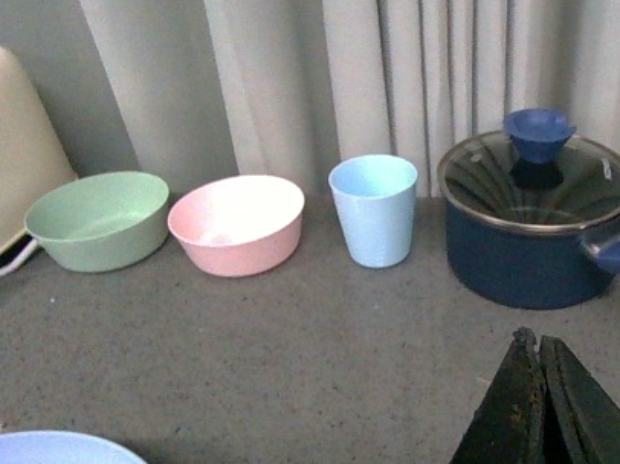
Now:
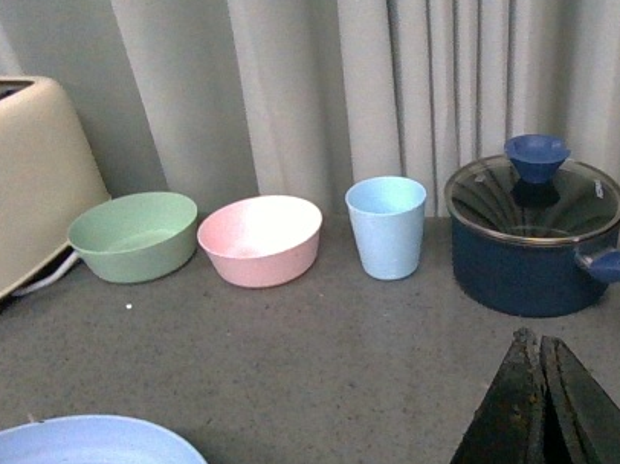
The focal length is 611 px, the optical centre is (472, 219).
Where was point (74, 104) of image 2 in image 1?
[30, 76]
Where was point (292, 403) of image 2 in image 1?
[269, 409]
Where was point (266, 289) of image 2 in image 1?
[244, 278]
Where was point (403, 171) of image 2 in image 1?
[393, 147]
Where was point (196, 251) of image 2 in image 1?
[167, 236]
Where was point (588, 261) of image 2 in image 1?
[595, 251]
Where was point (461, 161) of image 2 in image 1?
[456, 136]
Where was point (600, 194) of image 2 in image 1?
[609, 175]
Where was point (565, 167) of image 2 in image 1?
[570, 144]
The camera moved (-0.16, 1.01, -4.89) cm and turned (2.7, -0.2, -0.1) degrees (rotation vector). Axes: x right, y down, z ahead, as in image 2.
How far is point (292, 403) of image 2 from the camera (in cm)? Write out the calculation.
In image 1: (269, 409)
Lens distortion: small
With the camera's turn undone = (269, 409) rotated by (-2.7, 0.2, 0.1) degrees = (268, 440)
Parallax in y = 440 - 403 = 37 px
Pixels from centre = 440 - 219 = 221 px
Depth = (focal length * move down - pixels from centre * move ahead) / parallax = (611 * 1.01 - 221 * (-4.89)) / 37 = (617.11 - (-1080.69)) / 37 = 1697.8 / 37 = 45.9 cm
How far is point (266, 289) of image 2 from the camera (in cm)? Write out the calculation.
In image 1: (244, 278)
Lens distortion: small
With the camera's turn undone = (244, 278) rotated by (-2.7, 0.2, 0.1) degrees = (245, 307)
Parallax in x = 245 - 266 = -21 px
Pixels from centre = 245 - 472 = -227 px
Depth = (focal length * move right - pixels from centre * move ahead) / parallax = (611 * (-0.16) - (-227) * (-4.89)) / (-21) = (-97.76 - 1110.03) / (-21) = -1207.79 / (-21) = 57.5 cm
